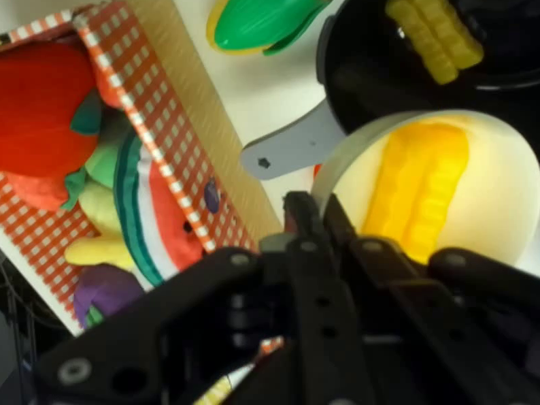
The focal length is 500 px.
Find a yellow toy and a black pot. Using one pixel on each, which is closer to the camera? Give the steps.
Yellow toy: pixel (415, 187), depth ~ 18.2 cm
Black pot: pixel (535, 88), depth ~ 24.1 cm
Compare the depths: 18.2 < 24.1
Closer: yellow toy
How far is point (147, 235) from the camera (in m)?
0.295
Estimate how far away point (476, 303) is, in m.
0.113
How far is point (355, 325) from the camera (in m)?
0.092
